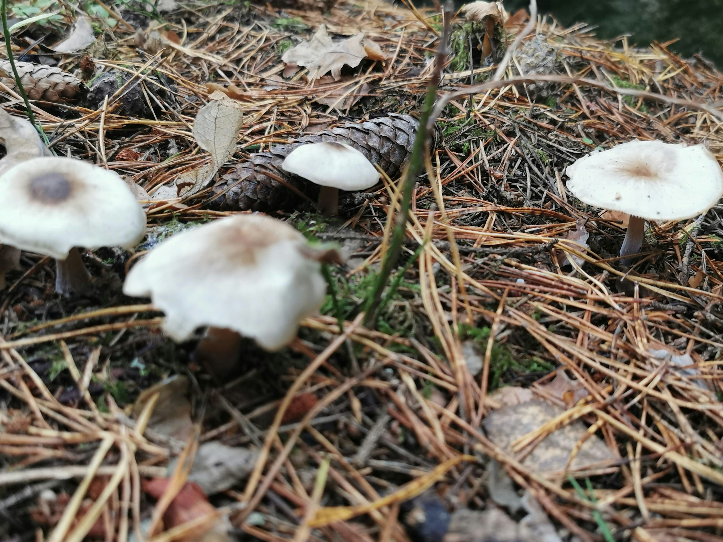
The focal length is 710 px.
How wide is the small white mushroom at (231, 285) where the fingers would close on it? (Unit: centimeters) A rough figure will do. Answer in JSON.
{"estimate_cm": 5}
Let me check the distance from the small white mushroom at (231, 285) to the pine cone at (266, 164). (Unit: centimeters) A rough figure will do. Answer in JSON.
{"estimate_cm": 11}
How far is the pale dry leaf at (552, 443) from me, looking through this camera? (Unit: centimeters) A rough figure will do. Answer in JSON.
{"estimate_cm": 21}
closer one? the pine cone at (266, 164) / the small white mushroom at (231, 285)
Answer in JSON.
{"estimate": "small white mushroom"}
